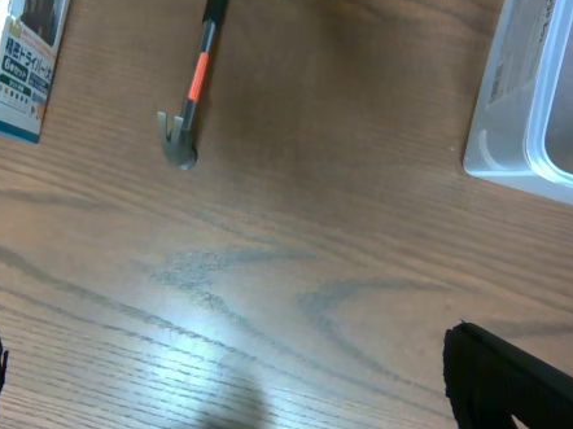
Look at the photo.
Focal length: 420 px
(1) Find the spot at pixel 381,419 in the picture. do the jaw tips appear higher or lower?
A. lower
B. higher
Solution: B. higher
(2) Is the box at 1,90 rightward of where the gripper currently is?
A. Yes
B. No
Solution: B. No
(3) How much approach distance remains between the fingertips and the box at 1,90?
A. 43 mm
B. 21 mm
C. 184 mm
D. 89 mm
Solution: C. 184 mm
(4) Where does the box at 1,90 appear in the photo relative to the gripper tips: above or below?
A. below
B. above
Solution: B. above
